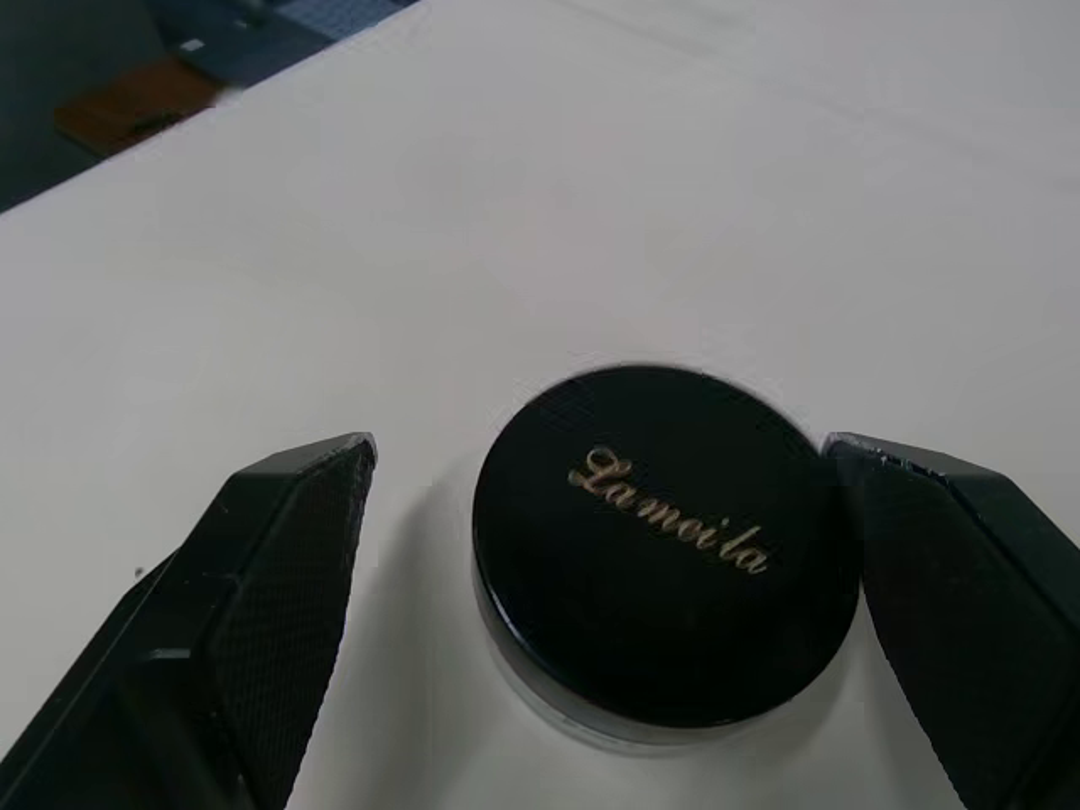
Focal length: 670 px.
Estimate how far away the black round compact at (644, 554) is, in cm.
8.9
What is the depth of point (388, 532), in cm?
11.0
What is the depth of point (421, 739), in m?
0.09
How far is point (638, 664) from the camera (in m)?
0.08
